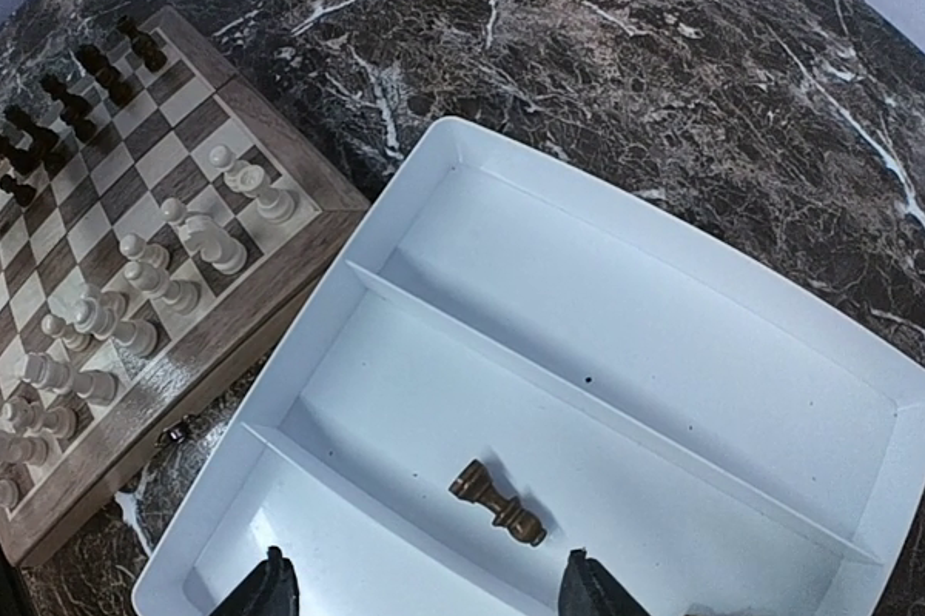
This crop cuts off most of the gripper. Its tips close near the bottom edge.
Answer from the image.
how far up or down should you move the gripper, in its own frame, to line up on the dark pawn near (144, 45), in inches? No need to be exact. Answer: It's 5 in up.
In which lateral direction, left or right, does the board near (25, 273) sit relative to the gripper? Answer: For the board near (25, 273), it's left.
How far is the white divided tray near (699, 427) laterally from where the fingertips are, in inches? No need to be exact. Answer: Estimate: 4 in to the right.
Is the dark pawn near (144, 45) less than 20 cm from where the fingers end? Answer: no
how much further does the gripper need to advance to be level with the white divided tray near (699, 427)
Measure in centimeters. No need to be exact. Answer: Looks like 10 cm.
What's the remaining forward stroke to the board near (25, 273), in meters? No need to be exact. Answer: 0.19 m in the pointing direction.
